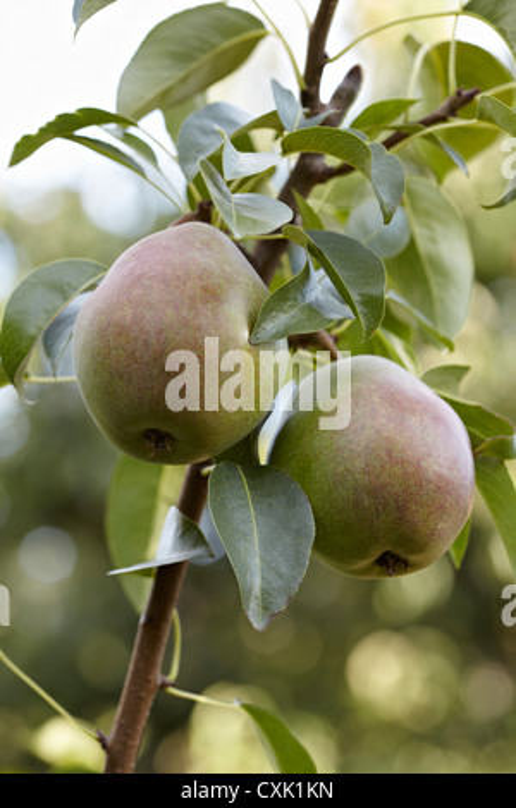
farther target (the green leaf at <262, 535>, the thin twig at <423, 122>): The thin twig
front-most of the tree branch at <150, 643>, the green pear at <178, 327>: The green pear
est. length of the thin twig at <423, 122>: 7 cm
